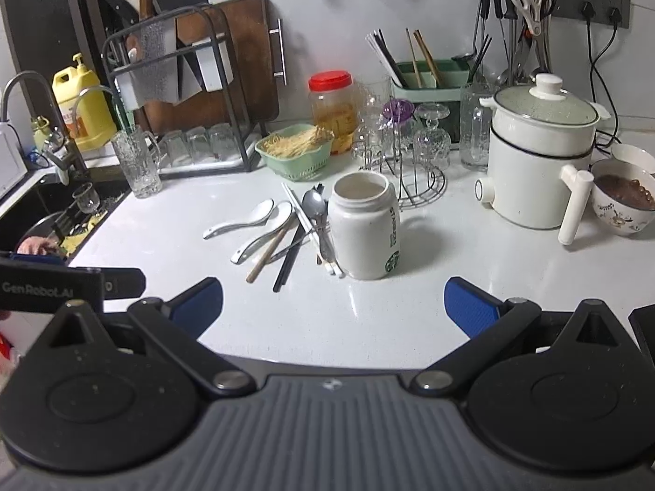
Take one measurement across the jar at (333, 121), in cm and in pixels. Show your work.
Actual size ≈ 17.6 cm
Opposite edges: (329, 71), (337, 153)
Size in the image = sqrt((337 - 329)^2 + (153 - 71)^2) = 82 px
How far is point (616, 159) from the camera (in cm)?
45.0
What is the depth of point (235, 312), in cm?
41.6
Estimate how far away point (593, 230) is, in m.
0.427
